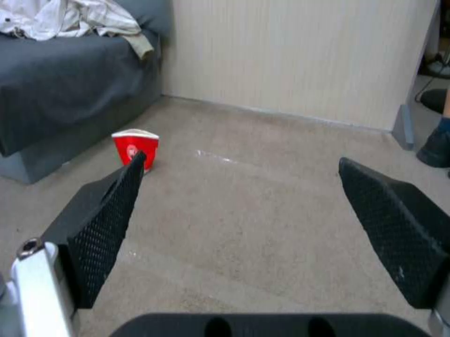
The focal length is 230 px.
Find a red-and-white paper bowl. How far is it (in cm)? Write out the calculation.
Position in the image: (131, 141)
Edge pixels: (114, 141), (156, 154)
Apparent span = √((156 - 114)² + (154 - 141)²) = 44 px
Real span ≈ 13.3 cm
Depth = focal length · real span / apparent span = 230 · 13.3 / 44 = 69.5 cm
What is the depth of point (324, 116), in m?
1.102
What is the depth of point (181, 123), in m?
1.050
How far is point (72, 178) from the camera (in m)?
0.739
